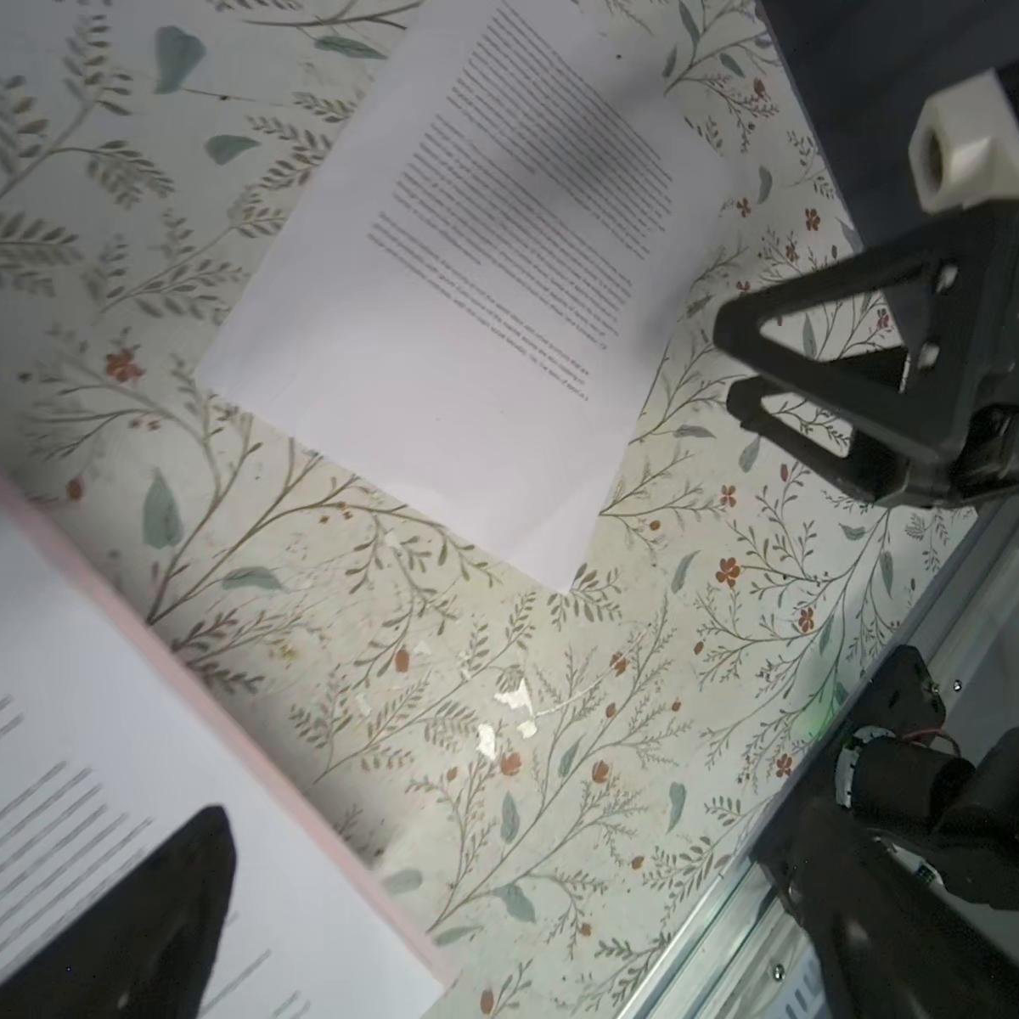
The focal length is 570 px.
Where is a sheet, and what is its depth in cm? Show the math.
Pixel: (448, 330)
Endpoints: (328, 159), (662, 354)
Size in the image = √((662 - 328)² + (354 - 159)²) = 387 px
True size ≈ 21.0 cm
Depth = focal length × true size / size in the image = 570 × 21.0 / 387 = 30.9 cm
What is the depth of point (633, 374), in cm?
34.8
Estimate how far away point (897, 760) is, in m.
0.368
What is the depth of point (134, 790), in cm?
19.4
